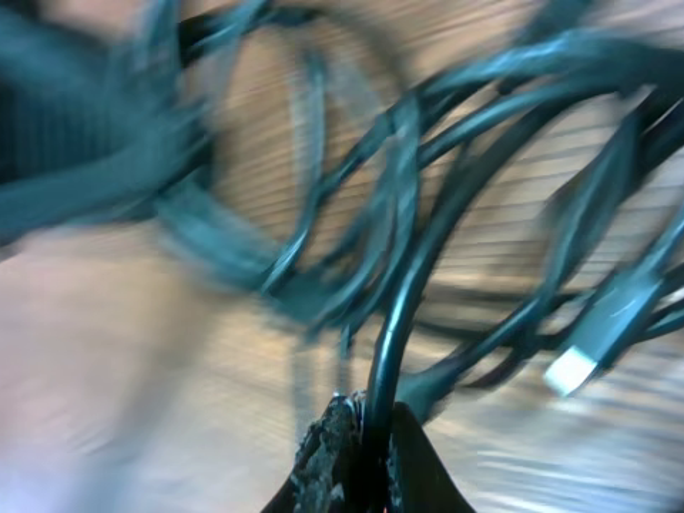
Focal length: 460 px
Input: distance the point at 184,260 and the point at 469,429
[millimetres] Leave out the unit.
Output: 270
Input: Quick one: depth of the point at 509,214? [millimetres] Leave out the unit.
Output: 196
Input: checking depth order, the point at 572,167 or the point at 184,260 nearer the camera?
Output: point at 572,167
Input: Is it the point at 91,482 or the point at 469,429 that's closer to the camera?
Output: point at 469,429
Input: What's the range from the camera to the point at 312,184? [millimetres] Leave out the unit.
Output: 286
